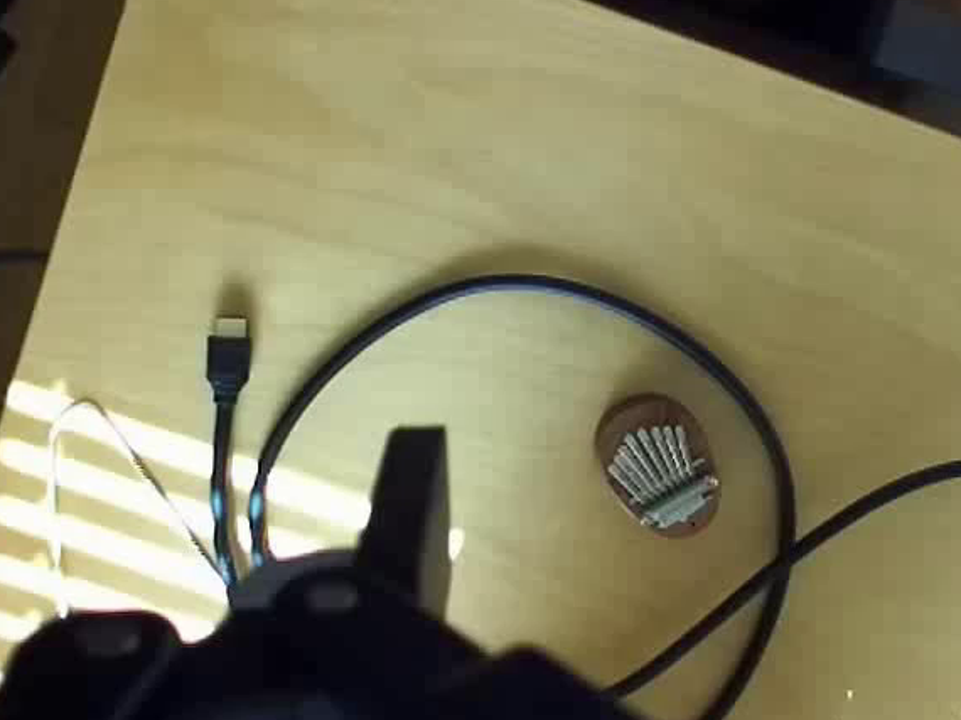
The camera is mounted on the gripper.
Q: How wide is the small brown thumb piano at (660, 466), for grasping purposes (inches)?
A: 2.0 in.
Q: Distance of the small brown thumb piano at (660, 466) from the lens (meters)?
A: 0.567 m.
